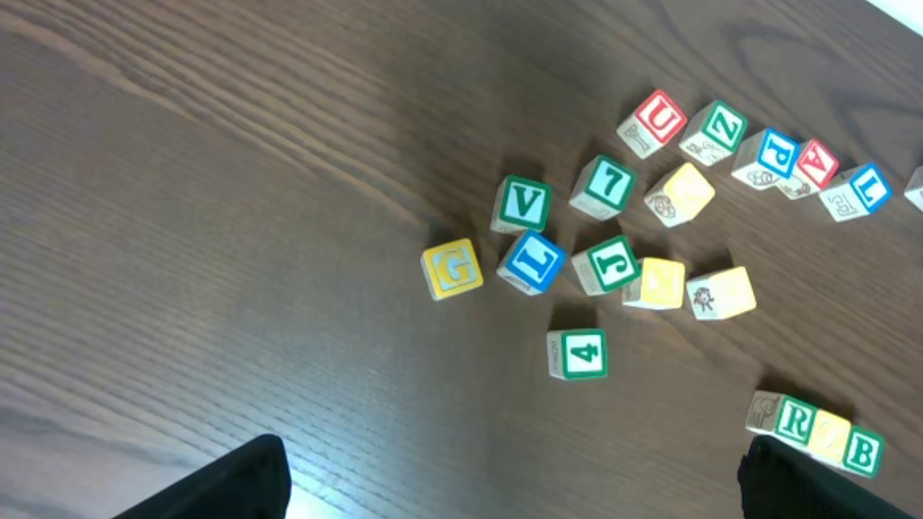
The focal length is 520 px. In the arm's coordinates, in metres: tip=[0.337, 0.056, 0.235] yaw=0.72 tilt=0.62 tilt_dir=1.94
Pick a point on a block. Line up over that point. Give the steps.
Block: pixel (449, 261)
Spot straight below the gripper: (416, 379)
Error right in the image ~ 0.014 m
Error up in the image ~ 0.073 m
Image right, in the arm's axes = (cos(yaw), sin(yaw)) = (cos(0.72), sin(0.72)) = (0.752, 0.659)
Image up, in the arm's axes = (-sin(yaw), cos(yaw)) = (-0.659, 0.752)
Move = error right * image right + error up * image up = 0.014 * (0.752, 0.659) + 0.073 * (-0.659, 0.752) = (-0.038, 0.064) m
Goal = tip + move = (0.337, 0.056) + (-0.038, 0.064) = (0.299, 0.120) m
Length of the move = sqrt((-0.038)**2 + 0.064**2) = 0.074 m
Lined up already (within 0.02 m)? 0.074 >= 0.02, so no
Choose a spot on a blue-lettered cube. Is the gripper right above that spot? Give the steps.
Blue-lettered cube: pixel (530, 267)
Spot straight below the gripper: (416, 379)
Error right in the image ~ 0.065 m
Error up in the image ~ 0.071 m
Image right, in the arm's axes = (cos(yaw), sin(yaw)) = (cos(0.72), sin(0.72)) = (0.752, 0.659)
Image up, in the arm's axes = (-sin(yaw), cos(yaw)) = (-0.659, 0.752)
Move = error right * image right + error up * image up = 0.065 * (0.752, 0.659) + 0.071 * (-0.659, 0.752) = (0.002, 0.096) m
Goal = tip + move = (0.337, 0.056) + (0.002, 0.096) = (0.339, 0.152) m
Length of the move = sqrt(0.002**2 + 0.096**2) = 0.096 m
Lined up (within 0.02 m)? 0.096 >= 0.02, so no
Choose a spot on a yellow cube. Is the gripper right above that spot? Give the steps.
Yellow cube: pixel (654, 291)
Spot straight below the gripper: (416, 379)
Error right in the image ~ 0.150 m
Error up in the image ~ 0.059 m
Image right, in the arm's axes = (cos(yaw), sin(yaw)) = (cos(0.72), sin(0.72)) = (0.752, 0.659)
Image up, in the arm's axes = (-sin(yaw), cos(yaw)) = (-0.659, 0.752)
Move = error right * image right + error up * image up = 0.150 * (0.752, 0.659) + 0.059 * (-0.659, 0.752) = (0.074, 0.143) m
Goal = tip + move = (0.337, 0.056) + (0.074, 0.143) = (0.411, 0.199) m
Length of the move = sqrt(0.074**2 + 0.143**2) = 0.161 m
Lined up (within 0.02 m)? 0.161 >= 0.02, so no
